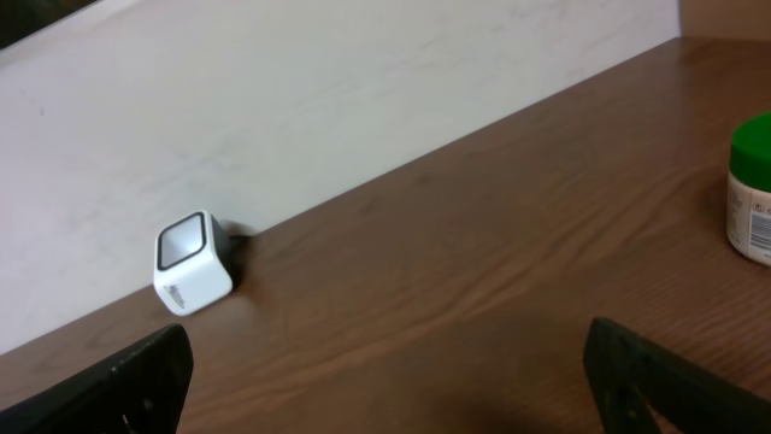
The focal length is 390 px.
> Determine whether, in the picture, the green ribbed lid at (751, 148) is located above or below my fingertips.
above
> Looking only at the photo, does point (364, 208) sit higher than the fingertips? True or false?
true
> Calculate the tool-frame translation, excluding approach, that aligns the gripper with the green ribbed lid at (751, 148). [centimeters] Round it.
right 19 centimeters; up 2 centimeters
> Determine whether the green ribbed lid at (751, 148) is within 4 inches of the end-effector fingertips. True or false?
false
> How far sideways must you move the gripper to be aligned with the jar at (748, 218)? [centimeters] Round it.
right 22 centimeters
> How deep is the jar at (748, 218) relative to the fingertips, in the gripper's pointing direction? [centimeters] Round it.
~14 centimeters
